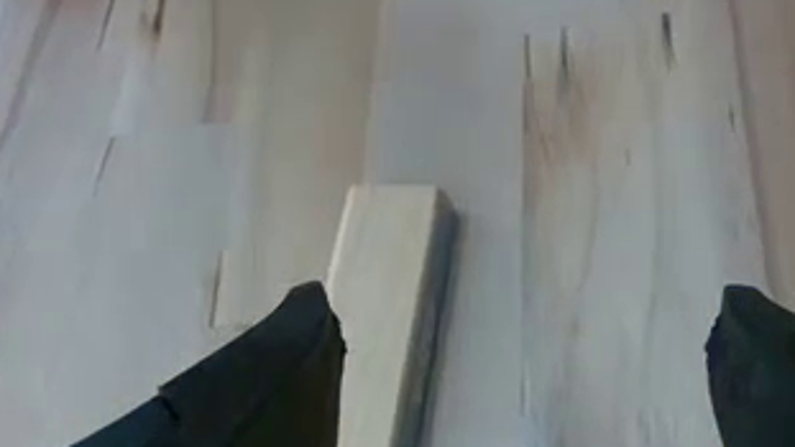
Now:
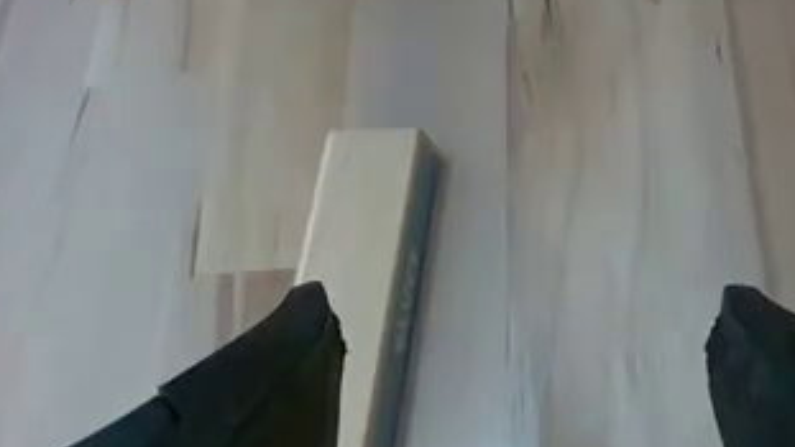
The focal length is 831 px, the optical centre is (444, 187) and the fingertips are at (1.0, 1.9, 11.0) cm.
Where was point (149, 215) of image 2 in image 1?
[170, 263]
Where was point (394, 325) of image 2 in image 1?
[411, 381]
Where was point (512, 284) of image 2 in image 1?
[527, 340]
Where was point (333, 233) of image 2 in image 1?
[353, 287]
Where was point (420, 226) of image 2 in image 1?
[438, 282]
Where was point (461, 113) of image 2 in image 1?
[478, 170]
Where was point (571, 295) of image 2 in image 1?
[585, 351]
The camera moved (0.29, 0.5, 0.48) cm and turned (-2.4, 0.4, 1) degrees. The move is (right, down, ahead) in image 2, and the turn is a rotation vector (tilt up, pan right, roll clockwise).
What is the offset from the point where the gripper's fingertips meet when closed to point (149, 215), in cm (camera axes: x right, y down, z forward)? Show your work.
In image 1: (170, 263)
Lens distortion: small
With the camera's turn undone = (170, 263) rotated by (2.4, -0.4, -1) degrees = (165, 233)
Parallax in y = 233 − 215 = 18 px
Pixels from centre = 233 − 187 = 46 px
Depth = (focal length × move down − pixels from centre × move ahead) / parallax = (831 × 0.5 − 46 × 0.48) / 18 = (415.5 − 22.08) / 18 = 393.42 / 18 = 21.9 cm
Right of the camera = (x − centre x) × depth / focal length = (149 − 444) × 21.9 / 831 = -7.8 cm
Down from the camera = (y − centre y) × depth / focal length = (215 − 187) × 21.9 / 831 = 0.7 cm
Offset = (right, down, depth) − fingertips = (-7.8, 0.7, 21.9) − (1.0, 1.9, 11.0) = (-8.8, -1.2, 10.9) cm
Between the fingers? no
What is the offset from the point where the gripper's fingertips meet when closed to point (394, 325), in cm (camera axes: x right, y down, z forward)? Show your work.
In image 1: (411, 381)
Lens distortion: small
With the camera's turn undone = (411, 381) rotated by (2.4, -0.4, -1) degrees = (409, 345)
Parallax in y = 345 − 325 = 20 px
Pixels from centre = 345 − 187 = 158 px
Depth = (focal length × move down − pixels from centre × move ahead) / parallax = (831 × 0.5 − 158 × 0.48) / 20 = (415.5 − 75.84) / 20 = 339.66 / 20 = 17.0 cm
Right of the camera = (x − centre x) × depth / focal length = (394 − 444) × 17.0 / 831 = -1.0 cm
Down from the camera = (y − centre y) × depth / focal length = (325 − 187) × 17.0 / 831 = 2.8 cm
Offset = (right, down, depth) − fingertips = (-1.0, 2.8, 17.0) − (1.0, 1.9, 11.0) = (-2.0, 0.9, 6.0) cm
Between the fingers? no
